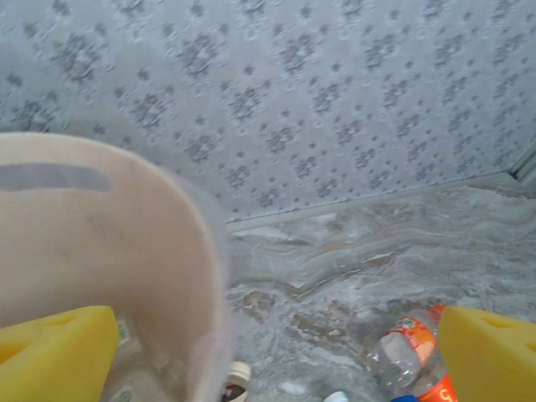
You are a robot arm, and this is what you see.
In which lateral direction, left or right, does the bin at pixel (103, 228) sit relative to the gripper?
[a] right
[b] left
b
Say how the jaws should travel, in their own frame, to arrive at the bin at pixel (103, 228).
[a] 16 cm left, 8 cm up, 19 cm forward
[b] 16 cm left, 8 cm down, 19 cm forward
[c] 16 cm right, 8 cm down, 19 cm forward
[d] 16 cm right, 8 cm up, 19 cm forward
b
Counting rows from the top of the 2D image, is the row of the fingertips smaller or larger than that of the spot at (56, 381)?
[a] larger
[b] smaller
b
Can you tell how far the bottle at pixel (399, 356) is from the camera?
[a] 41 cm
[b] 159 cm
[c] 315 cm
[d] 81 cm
a
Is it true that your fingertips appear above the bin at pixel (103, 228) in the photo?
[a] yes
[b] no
b
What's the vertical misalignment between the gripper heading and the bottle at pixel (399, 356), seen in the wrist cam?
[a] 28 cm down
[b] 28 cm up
a
